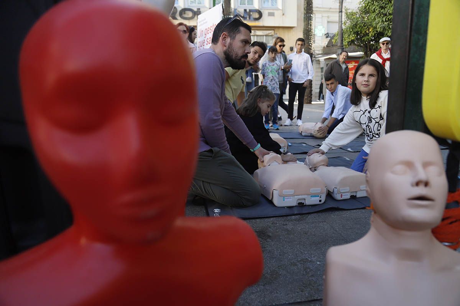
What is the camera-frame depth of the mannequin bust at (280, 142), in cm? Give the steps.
Edge pixels: (272, 132), (286, 152)
Real size across the view ≈ 35.2 cm
Apparent size = √((286 − 272)² + (152 − 132)²) = 24 px
Focal length ≈ 340 px
Depth = focal length × real size ÷ apparent size = 340 × 35.2 ÷ 24 = 498.7 cm
